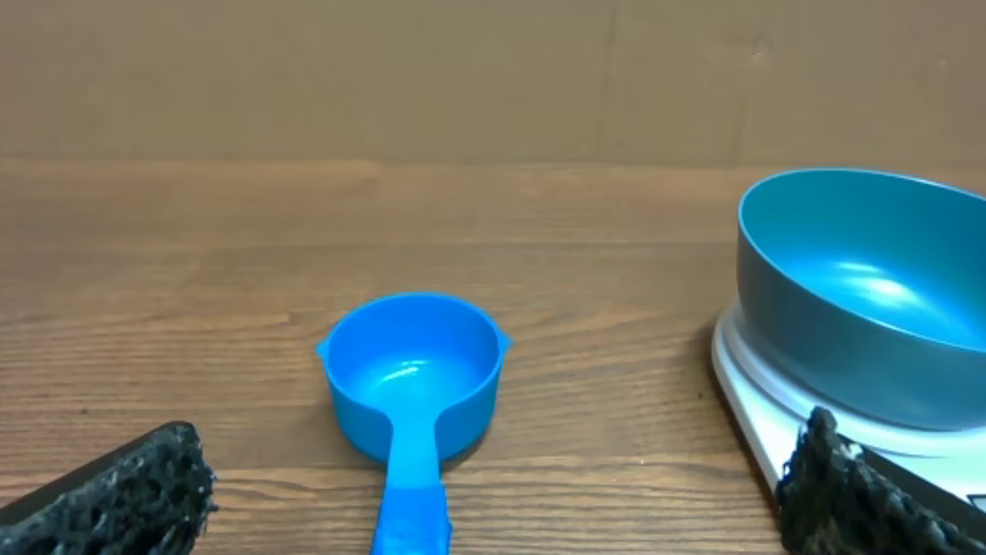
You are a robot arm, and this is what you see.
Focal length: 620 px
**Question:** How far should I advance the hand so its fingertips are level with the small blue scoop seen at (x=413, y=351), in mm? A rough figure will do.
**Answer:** 211 mm

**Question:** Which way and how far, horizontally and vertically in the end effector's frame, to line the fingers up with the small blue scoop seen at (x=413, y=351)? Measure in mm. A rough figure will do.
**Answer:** 54 mm to the left, 135 mm down

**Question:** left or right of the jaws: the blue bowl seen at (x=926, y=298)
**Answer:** Right

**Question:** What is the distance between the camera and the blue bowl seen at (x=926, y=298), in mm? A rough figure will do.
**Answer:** 356 mm

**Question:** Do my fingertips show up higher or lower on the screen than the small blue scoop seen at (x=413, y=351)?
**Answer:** Lower

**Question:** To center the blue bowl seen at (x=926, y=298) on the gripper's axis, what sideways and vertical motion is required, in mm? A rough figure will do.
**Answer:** 244 mm to the right, 115 mm down

